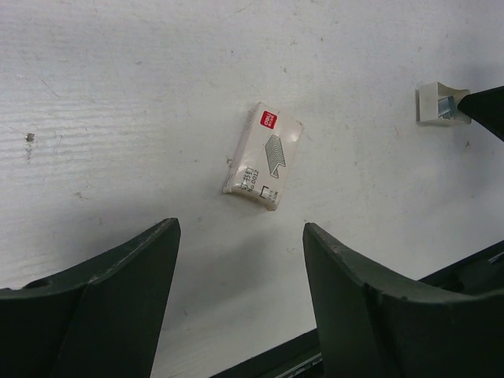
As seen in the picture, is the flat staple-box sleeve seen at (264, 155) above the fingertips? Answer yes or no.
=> Yes
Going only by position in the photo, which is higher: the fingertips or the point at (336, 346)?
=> The fingertips
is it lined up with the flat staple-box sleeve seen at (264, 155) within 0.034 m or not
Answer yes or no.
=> Yes
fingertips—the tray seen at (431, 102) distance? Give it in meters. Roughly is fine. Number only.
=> 0.21
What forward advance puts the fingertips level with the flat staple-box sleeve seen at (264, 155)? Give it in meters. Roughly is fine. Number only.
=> 0.04
